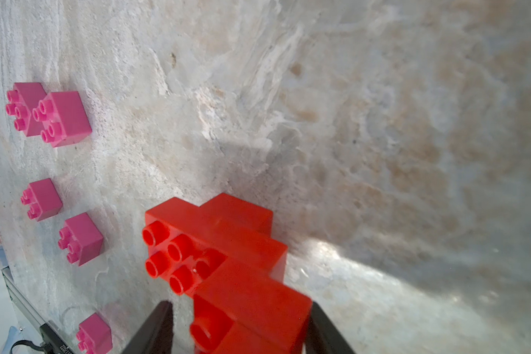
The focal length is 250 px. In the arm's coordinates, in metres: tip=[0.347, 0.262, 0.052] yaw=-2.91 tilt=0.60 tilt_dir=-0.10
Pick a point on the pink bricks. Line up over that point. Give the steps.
Pink bricks: pixel (81, 237)
Spot straight below the gripper: (287, 260)
Offset right in the picture ≈ -0.188 m
Offset up in the picture ≈ -0.042 m, ignoring height (the point only appears above the landing spot because of the viewpoint)
Picture right, in the arm's axes = (cos(yaw), sin(yaw)) = (cos(-2.91), sin(-2.91)) = (-0.973, -0.230)
Picture up, in the arm's axes = (-sin(yaw), cos(yaw)) = (0.230, -0.973)
Move = offset right × picture right + offset up × picture up = -0.188 × (-0.973, -0.230) + (-0.042) × (0.230, -0.973) = (0.173, 0.084) m
Goal = tip + move = (0.347, 0.262) + (0.173, 0.084) = (0.520, 0.346) m
Length of the move = √(0.173² + 0.084²) = 0.192 m
Lined up already (within 0.02 m)? 0.192 ≥ 0.02, so no
